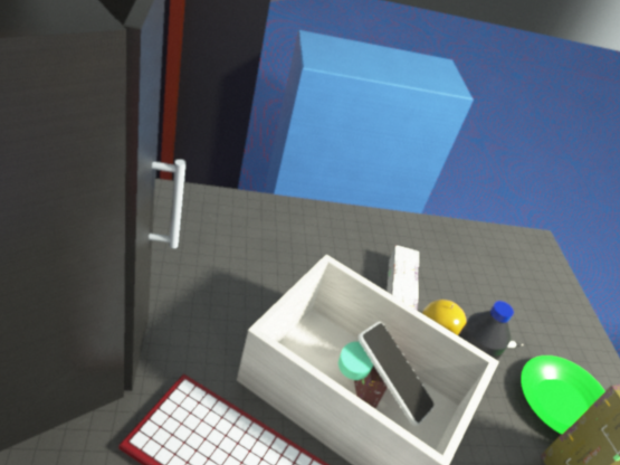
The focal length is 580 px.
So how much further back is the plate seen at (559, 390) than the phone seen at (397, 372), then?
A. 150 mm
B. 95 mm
A.
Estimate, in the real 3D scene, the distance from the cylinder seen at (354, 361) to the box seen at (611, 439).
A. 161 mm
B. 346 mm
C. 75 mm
B.
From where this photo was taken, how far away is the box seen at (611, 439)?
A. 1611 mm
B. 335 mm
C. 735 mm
C.
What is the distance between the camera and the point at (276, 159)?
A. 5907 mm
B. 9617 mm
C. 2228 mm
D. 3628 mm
C.
